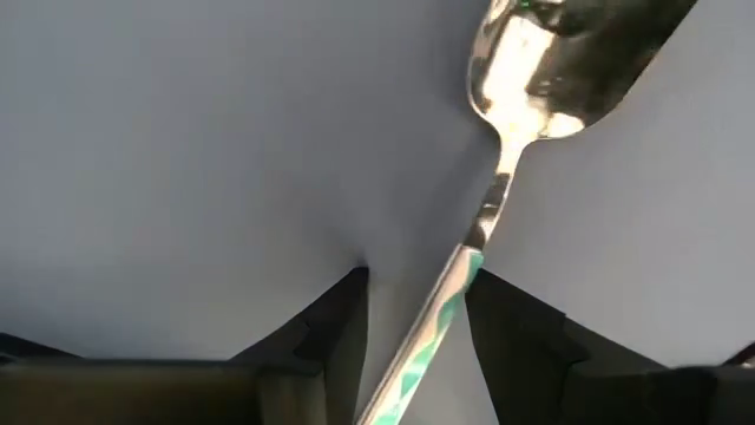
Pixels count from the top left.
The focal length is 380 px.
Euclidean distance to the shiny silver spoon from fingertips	67 millimeters
